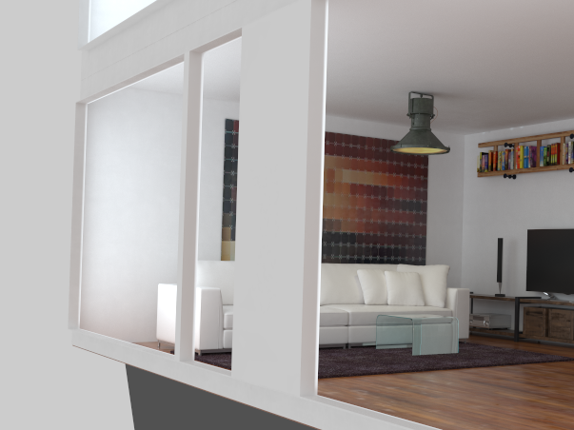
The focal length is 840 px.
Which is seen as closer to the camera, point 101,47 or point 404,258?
point 101,47

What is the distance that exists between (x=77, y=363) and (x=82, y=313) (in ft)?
4.45

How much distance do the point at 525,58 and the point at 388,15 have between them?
5.09 ft

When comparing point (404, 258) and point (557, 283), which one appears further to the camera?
point (404, 258)

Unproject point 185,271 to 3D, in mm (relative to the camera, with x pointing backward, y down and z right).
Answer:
(-5744, 382, -679)

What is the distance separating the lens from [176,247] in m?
8.70

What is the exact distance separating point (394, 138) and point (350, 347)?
121 inches

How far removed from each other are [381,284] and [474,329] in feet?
5.95

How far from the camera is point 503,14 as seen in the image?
17.9 ft

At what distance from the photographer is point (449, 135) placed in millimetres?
10575

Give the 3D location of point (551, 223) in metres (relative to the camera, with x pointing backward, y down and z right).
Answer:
(-9.35, 0.09, 3.00)

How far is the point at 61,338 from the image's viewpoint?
934 cm

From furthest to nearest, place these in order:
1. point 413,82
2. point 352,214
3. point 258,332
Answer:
point 352,214 > point 413,82 > point 258,332

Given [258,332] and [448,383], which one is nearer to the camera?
[258,332]

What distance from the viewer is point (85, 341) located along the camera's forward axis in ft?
25.6

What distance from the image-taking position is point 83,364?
30.7 ft

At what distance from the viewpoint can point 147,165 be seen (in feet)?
28.1

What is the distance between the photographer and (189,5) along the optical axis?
609 centimetres

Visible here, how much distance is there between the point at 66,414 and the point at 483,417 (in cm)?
553

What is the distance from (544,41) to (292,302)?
297 centimetres

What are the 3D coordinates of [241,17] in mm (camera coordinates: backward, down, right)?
(-5375, -1236, -281)

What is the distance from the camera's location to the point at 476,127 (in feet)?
32.9

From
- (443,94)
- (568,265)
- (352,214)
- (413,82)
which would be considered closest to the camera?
(413,82)
